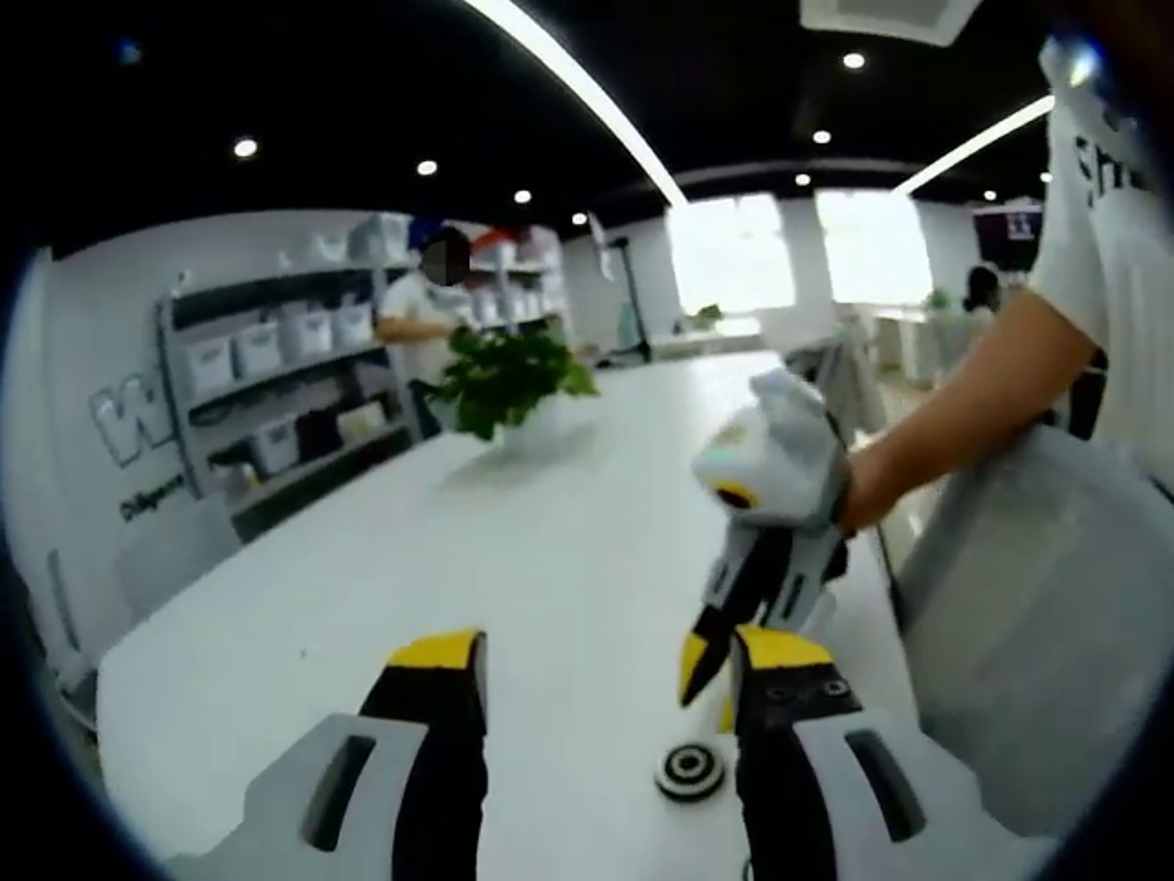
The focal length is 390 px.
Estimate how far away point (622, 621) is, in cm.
33.5
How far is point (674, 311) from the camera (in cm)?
496.9
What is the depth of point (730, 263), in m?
4.491
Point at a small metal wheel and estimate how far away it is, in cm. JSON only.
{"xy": [690, 771], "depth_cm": 16.5}
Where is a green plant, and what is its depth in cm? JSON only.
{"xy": [499, 375], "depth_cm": 75.7}
